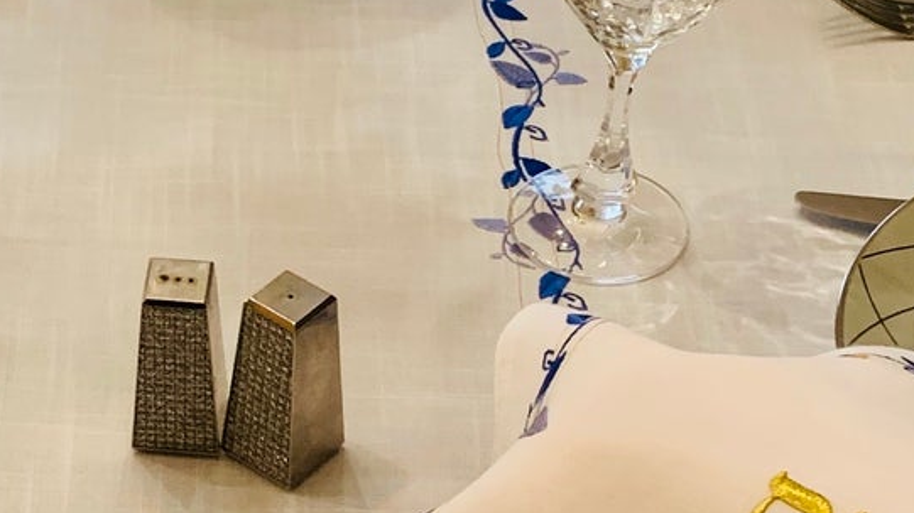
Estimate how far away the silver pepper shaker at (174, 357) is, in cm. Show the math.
Edges: (189, 260), (176, 455)
True size across the line of sight ≈ 7.1 cm
Apparent size = √((189 − 176)² + (455 − 260)²) = 195 px
Focal length ≈ 2460 px
Depth = focal length × true size ÷ apparent size = 2460 × 7.1 ÷ 195 = 89.6 cm
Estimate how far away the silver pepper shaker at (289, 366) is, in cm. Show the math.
Edges: (288, 270), (288, 489)
True size across the line of sight ≈ 7.9 cm
Apparent size = 489 − 270 = 219 px
Depth = focal length × true size ÷ apparent size = 2460 × 7.9 ÷ 219 = 88.7 cm
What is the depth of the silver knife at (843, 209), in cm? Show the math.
Edges: (793, 201), (895, 212)
True size across the line of sight ≈ 4.2 cm
Apparent size = √((895 − 793)² + (212 − 201)²) = 103 px
Depth = focal length × true size ÷ apparent size = 2460 × 4.2 ÷ 103 = 100.3 cm
